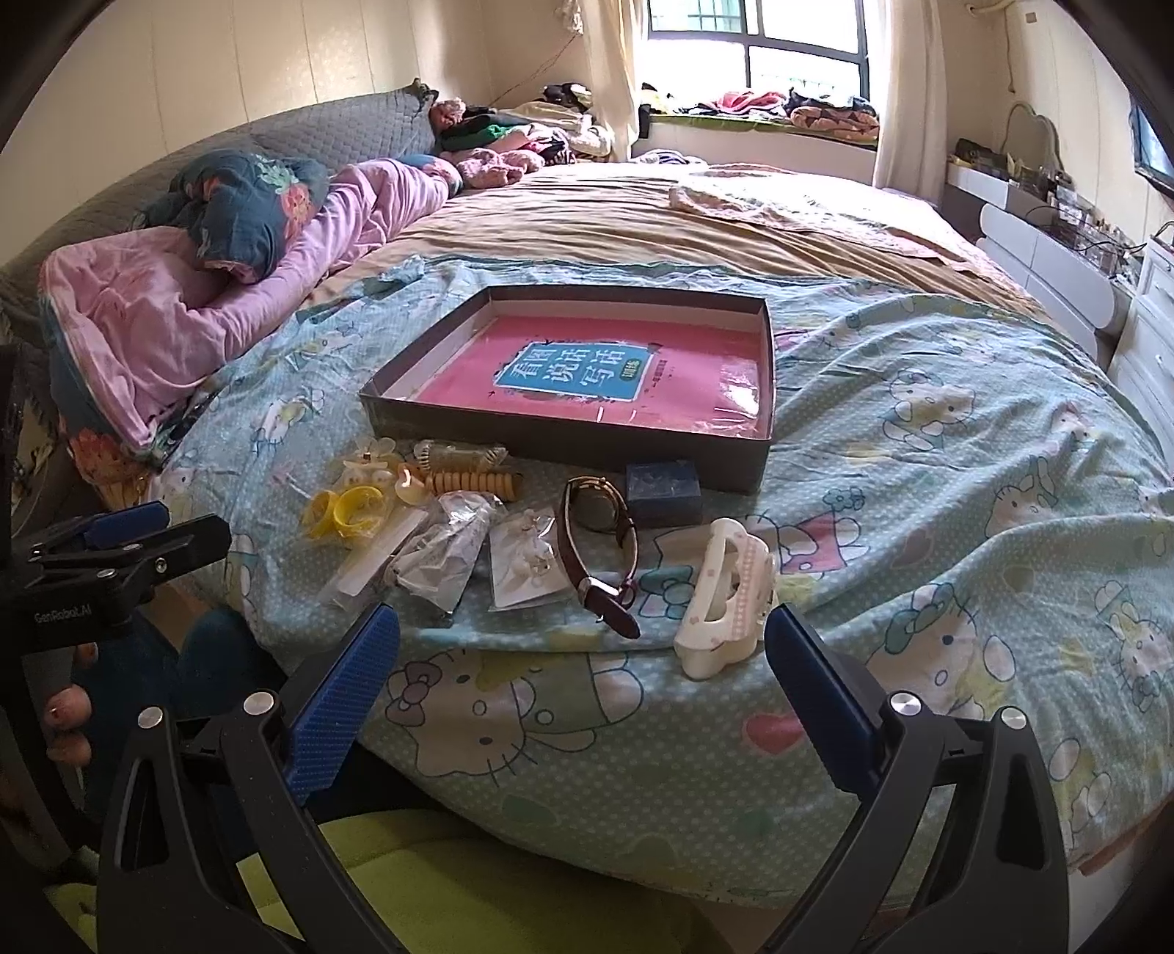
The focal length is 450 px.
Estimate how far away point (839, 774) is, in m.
0.063
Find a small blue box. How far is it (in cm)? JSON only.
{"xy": [662, 492], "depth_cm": 24.6}
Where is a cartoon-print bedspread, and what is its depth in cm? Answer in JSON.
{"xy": [963, 508], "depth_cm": 21.4}
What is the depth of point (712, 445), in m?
0.248
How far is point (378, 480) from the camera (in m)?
0.280
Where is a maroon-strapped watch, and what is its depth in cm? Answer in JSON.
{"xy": [605, 601], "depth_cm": 19.4}
